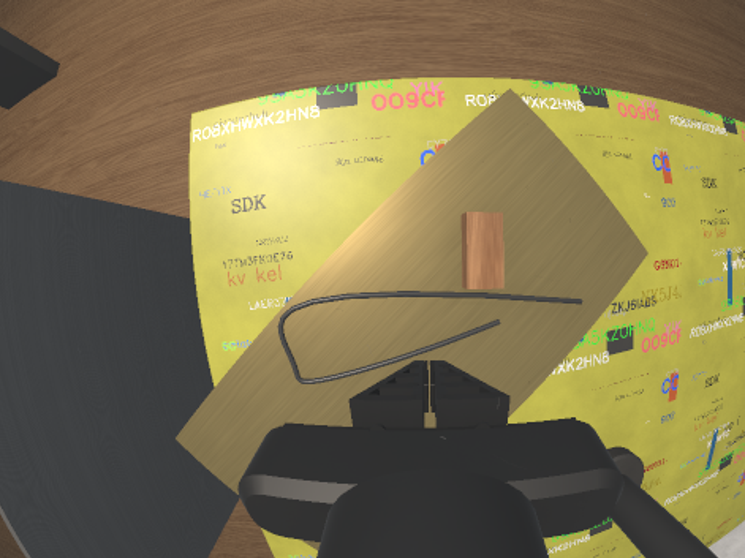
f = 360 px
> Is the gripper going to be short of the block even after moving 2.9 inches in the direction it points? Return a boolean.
true
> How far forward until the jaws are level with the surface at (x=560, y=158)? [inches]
In the gripper's forward direction, the gap from the tips to the surface at (x=560, y=158) measures 6.3 inches.
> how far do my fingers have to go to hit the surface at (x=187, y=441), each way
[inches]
My fingers reach the surface at (x=187, y=441) once I move 9.0 inches to the left, 5.1 inches down and 2.6 inches forward.
